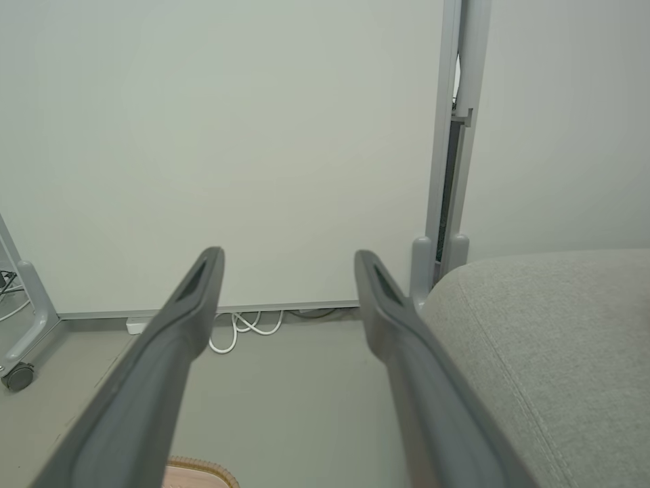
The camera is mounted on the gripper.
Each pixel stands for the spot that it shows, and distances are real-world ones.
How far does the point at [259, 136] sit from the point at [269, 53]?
14.5 cm.
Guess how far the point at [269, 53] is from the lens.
56.7 cm.
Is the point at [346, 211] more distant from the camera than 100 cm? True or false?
False.
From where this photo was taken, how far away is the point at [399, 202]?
70.6 cm.
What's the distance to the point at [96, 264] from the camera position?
74.3 cm.
